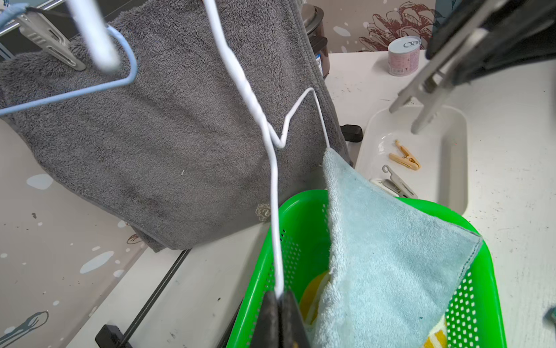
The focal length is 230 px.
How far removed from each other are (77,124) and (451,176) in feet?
1.85

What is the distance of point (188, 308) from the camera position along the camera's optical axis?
0.43m

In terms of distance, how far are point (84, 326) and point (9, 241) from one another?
8.61 inches

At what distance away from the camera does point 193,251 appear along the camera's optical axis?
1.659 ft

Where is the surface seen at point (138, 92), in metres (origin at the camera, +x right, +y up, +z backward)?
(-0.173, 0.095, -0.279)

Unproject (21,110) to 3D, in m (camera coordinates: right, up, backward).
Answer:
(-0.281, 0.065, -0.246)

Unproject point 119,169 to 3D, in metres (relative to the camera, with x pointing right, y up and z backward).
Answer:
(-0.226, 0.006, -0.323)

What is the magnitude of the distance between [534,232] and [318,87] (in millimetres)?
361

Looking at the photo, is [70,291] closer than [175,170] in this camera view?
No

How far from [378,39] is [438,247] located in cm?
72.2

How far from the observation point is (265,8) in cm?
25.0

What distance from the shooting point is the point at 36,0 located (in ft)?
1.22

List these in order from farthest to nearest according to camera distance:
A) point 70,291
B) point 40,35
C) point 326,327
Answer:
point 70,291, point 40,35, point 326,327

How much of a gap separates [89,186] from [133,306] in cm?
29.6

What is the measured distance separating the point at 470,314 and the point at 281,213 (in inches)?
9.66

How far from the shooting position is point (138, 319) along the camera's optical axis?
1.458 ft

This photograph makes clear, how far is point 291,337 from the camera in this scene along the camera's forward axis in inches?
2.75

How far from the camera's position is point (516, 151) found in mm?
393

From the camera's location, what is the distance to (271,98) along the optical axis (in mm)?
314

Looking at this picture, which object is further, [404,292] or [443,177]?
[443,177]

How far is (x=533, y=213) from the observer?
33.4 centimetres

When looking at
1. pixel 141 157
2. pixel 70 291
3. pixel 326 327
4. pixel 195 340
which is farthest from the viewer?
pixel 70 291

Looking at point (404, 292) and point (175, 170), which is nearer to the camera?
point (404, 292)
